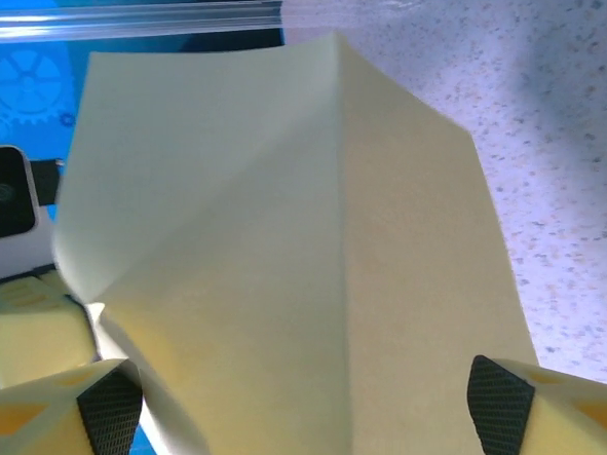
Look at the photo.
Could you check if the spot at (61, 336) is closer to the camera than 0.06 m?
No.
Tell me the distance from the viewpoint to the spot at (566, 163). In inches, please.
7.3 in.
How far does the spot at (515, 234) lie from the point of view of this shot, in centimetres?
22.6 cm.
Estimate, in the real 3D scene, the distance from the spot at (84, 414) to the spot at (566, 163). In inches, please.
8.2 in.
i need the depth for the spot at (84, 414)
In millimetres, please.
68 mm.
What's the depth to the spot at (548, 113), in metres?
0.192 m.
